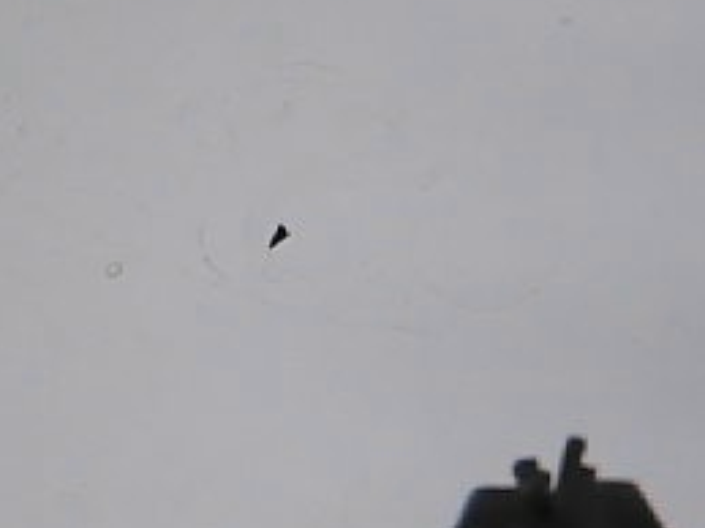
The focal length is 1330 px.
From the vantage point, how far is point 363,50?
1.604 feet

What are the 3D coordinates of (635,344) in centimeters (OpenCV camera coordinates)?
(8.5, 2.4, 39.6)

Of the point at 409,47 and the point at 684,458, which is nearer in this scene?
the point at 684,458

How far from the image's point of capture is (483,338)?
40.4 centimetres

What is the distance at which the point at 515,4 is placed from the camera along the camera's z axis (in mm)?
496

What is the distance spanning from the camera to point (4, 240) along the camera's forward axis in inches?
17.68

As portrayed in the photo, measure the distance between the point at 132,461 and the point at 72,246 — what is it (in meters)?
0.09

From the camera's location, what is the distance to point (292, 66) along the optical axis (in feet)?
1.60

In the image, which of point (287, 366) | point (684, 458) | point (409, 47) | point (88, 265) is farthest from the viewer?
point (409, 47)

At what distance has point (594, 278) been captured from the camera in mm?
413

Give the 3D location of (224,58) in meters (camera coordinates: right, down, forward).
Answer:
(-0.045, -0.074, 0.494)

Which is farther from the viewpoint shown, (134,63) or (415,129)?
(134,63)

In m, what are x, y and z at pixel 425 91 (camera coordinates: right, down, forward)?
(0.026, -0.061, 0.473)

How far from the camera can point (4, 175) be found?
0.47 meters

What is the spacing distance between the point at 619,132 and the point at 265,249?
12.6 centimetres

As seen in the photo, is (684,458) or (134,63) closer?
(684,458)

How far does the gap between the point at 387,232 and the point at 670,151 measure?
0.330 ft

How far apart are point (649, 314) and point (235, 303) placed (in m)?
0.13

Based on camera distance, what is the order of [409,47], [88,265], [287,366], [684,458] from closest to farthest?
1. [684,458]
2. [287,366]
3. [88,265]
4. [409,47]

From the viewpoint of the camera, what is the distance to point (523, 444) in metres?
0.38

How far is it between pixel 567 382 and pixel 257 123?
0.15 m

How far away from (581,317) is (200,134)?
0.15m

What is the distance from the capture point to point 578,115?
0.46m
